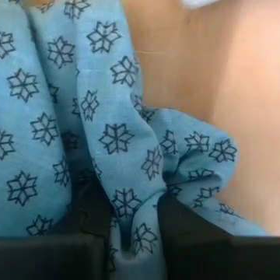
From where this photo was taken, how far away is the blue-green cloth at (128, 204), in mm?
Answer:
81
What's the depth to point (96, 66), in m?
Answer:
0.087
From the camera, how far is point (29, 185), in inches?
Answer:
3.2
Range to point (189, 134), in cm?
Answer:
9.7
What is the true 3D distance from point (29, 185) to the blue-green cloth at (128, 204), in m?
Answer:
0.034
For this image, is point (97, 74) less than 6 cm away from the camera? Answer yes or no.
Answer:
No
